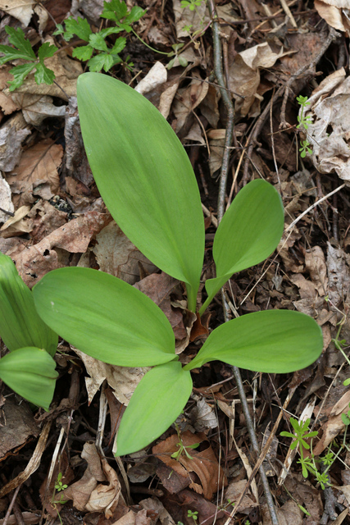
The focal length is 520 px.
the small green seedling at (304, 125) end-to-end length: 5 centimeters
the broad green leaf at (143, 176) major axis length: 18 centimeters
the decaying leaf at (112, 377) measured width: 3 centimeters
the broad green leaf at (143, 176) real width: 7 centimeters
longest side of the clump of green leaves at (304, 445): 6 centimeters
